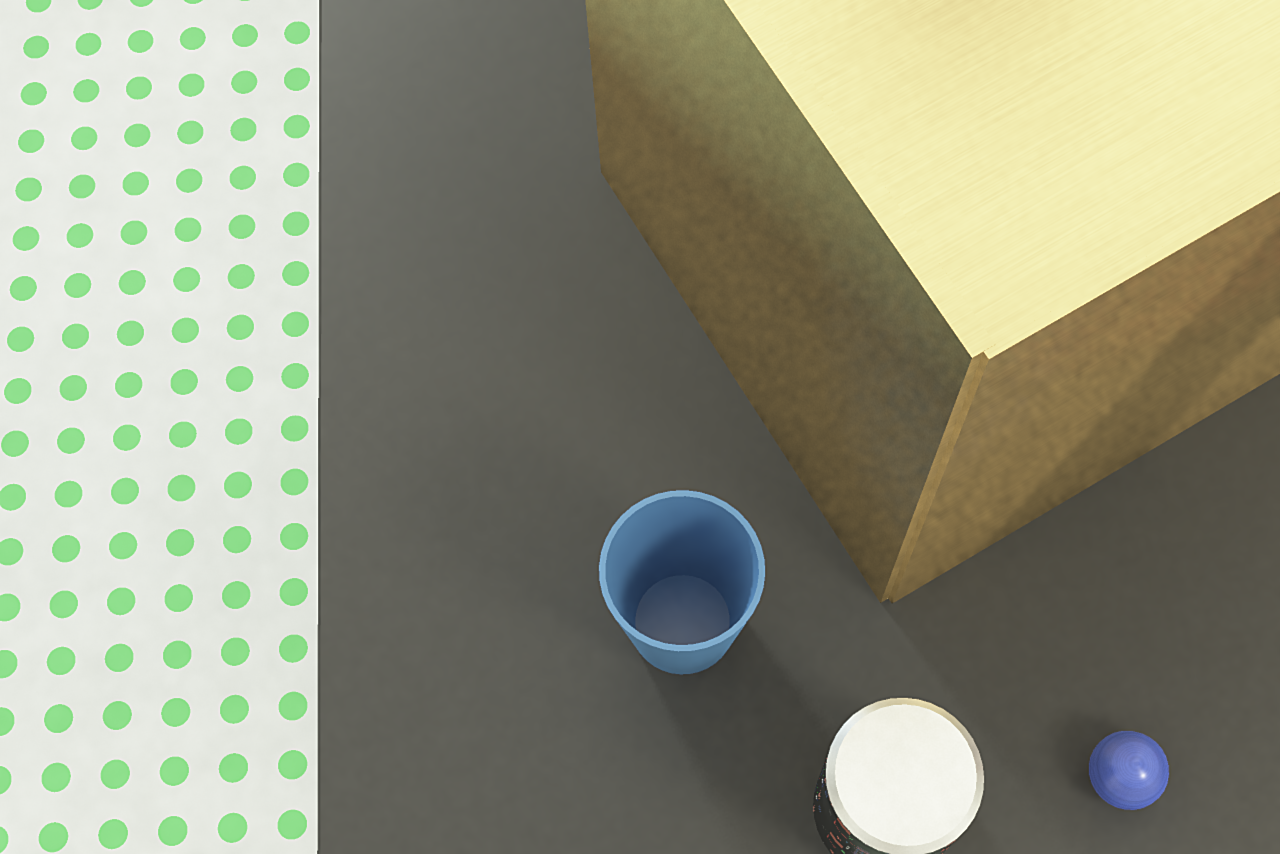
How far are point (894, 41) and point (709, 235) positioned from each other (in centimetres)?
24.4

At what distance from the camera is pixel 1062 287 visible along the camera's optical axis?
2.442ft

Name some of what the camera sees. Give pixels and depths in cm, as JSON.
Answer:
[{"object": "ball", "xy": [1128, 770], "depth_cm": 101.5}]

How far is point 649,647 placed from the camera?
0.98m

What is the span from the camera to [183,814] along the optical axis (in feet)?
6.39

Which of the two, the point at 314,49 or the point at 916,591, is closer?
the point at 916,591

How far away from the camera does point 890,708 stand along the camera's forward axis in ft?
3.14

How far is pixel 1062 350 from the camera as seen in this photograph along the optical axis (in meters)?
0.79

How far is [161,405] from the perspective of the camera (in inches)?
82.05

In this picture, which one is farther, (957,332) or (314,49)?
(314,49)

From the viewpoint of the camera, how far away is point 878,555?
1.03m

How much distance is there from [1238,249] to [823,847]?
1.320 feet

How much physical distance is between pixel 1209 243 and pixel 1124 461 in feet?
1.13

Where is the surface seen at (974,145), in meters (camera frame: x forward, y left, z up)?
(0.764, -0.126, 0.106)

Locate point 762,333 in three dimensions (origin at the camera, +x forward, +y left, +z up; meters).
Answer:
(1.013, -0.061, 0.047)

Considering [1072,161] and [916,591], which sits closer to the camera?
[1072,161]

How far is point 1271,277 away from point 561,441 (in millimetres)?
403

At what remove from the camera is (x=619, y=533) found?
3.257 feet
